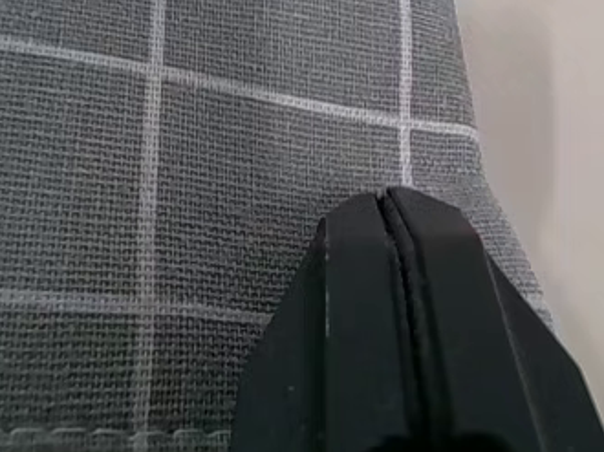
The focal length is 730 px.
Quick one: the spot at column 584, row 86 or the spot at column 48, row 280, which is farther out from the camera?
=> spot at column 584, row 86
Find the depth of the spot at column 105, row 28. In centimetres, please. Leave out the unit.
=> 10.2
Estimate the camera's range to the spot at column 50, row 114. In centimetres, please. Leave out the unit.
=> 9.4
